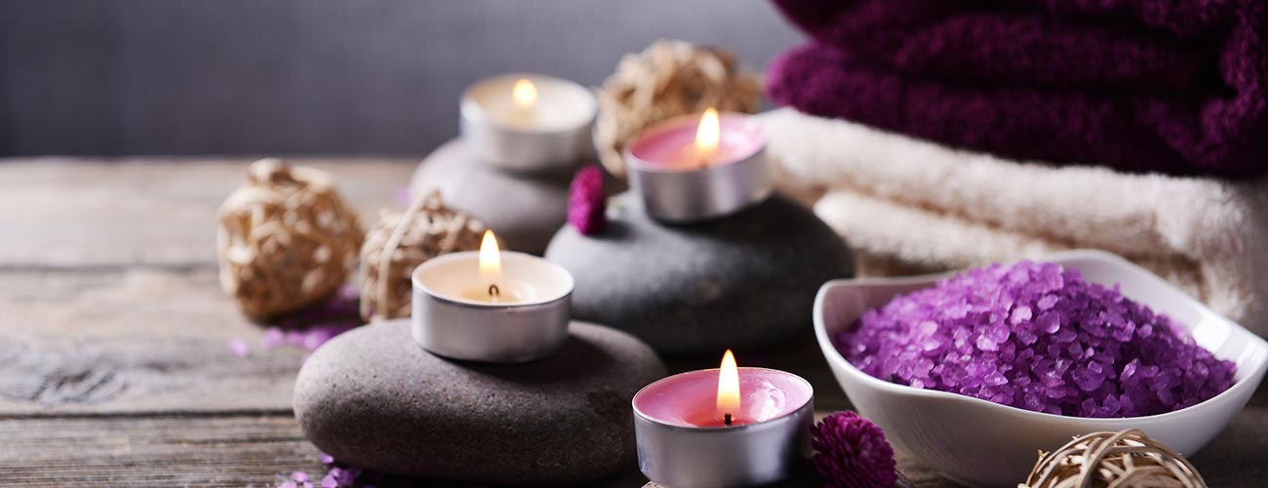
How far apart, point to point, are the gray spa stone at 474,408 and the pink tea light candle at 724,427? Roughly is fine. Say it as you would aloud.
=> Seven centimetres
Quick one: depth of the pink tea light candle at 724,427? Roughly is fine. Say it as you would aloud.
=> Thirty-seven centimetres
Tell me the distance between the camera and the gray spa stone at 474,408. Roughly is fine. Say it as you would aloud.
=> Forty-two centimetres
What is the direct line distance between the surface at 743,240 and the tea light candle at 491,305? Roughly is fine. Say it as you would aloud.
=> Ten centimetres
